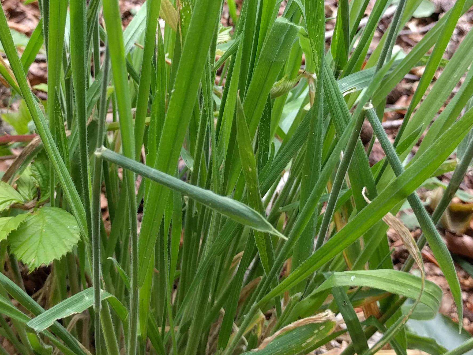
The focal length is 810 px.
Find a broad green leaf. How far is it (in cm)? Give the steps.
Pixel: (389, 286)
Edge pixels: (328, 275), (441, 297)
Span in pixels = √((441 − 328)² + (297 − 275)²) = 115 px
Physical span ≈ 5.1 cm
Depth = focal length × physical span ÷ span in pixels = 810 × 5.1 ÷ 115 = 35.9 cm
